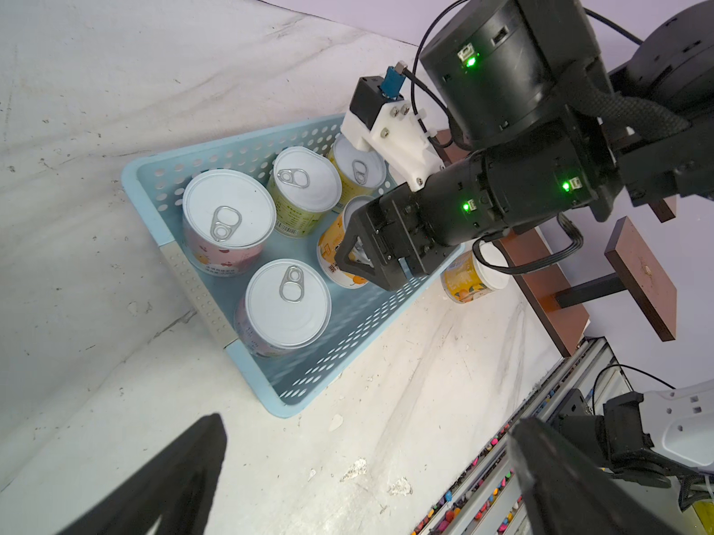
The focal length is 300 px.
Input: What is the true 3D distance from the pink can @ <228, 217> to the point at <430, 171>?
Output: 17.5 centimetres
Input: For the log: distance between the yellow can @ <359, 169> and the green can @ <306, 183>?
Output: 7.8 centimetres
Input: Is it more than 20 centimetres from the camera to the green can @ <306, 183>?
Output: yes
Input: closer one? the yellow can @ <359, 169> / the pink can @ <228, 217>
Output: the pink can
